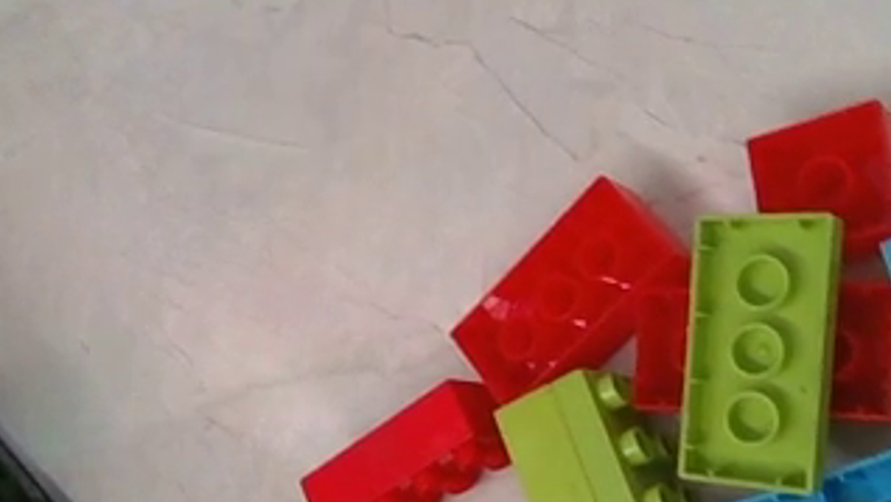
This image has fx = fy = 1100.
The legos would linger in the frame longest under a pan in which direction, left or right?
Right
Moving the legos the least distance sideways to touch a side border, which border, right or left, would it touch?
Right
